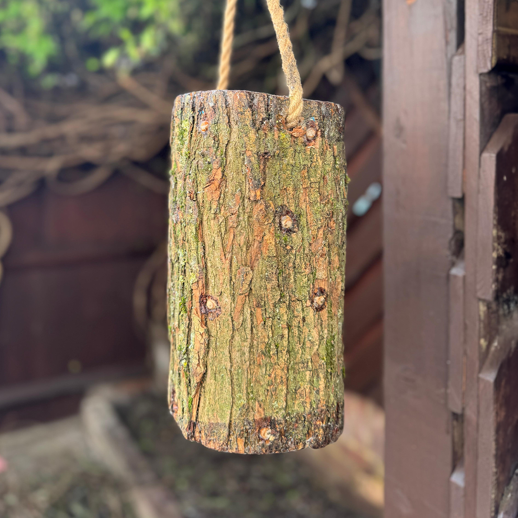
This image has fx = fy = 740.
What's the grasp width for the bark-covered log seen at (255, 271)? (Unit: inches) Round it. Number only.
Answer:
4
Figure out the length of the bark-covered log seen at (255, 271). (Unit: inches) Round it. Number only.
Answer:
8
